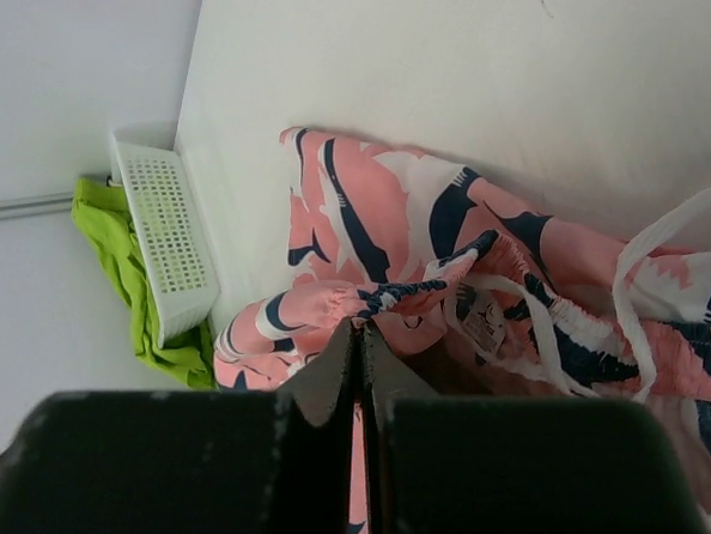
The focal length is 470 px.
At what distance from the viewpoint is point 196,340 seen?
0.907 m

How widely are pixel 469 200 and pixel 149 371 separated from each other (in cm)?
89.0

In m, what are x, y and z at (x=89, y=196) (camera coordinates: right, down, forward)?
(-0.463, -0.122, 0.839)

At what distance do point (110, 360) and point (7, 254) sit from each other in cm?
27.1

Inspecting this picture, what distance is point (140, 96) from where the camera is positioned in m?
0.661

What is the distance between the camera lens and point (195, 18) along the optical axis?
56.1 centimetres

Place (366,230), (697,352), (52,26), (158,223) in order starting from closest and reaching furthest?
(697,352), (366,230), (52,26), (158,223)

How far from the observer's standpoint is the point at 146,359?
84.9 centimetres

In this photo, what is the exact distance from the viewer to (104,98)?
2.118 ft

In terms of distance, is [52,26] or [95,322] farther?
[95,322]

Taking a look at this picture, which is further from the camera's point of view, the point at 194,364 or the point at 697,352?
the point at 194,364

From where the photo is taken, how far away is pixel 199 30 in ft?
1.860

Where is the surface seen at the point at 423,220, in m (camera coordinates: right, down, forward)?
(0.036, -0.024, 0.250)

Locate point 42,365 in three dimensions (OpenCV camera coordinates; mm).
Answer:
(-564, 178, 871)

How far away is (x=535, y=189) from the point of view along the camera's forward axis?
208mm

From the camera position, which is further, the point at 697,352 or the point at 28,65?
the point at 28,65

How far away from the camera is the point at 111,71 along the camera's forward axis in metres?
0.599

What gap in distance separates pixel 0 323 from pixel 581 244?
99.9 cm

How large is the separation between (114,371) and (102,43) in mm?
609

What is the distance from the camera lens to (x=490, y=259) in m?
0.187

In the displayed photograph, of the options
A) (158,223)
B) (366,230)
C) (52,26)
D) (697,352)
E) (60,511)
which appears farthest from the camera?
(158,223)

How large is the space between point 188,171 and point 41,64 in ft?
0.802

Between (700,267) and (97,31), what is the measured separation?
0.618 metres
